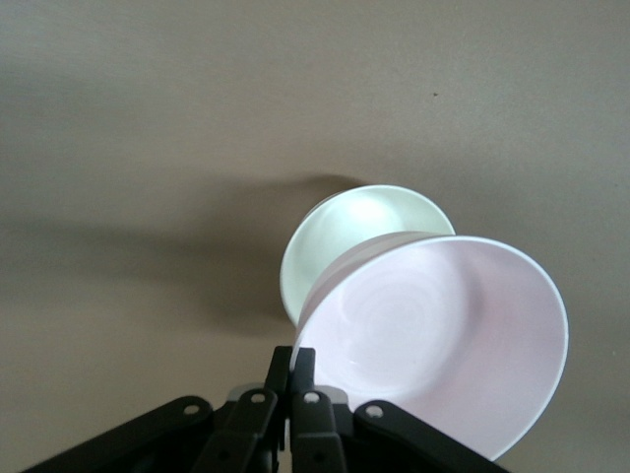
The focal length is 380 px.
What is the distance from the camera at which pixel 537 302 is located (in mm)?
162

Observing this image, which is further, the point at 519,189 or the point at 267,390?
the point at 519,189

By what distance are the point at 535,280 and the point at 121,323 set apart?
0.266 meters

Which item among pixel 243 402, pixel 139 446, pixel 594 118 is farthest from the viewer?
pixel 594 118

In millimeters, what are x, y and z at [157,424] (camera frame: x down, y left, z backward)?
(51, 45, -106)

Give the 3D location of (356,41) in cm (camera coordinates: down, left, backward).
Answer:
(-12.5, -2.4, -23.8)

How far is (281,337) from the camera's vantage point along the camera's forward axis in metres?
0.299

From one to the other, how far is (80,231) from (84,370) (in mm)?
110

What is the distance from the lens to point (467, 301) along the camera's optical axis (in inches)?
7.26

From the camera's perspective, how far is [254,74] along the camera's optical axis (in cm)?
23.6

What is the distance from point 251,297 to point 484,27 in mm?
243

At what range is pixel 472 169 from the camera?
10.85 inches

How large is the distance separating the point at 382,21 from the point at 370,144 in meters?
0.075

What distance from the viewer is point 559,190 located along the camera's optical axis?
29.0cm

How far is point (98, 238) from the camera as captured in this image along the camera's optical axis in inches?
10.02

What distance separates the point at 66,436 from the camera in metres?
0.300

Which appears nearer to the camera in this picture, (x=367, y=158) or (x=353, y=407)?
(x=353, y=407)
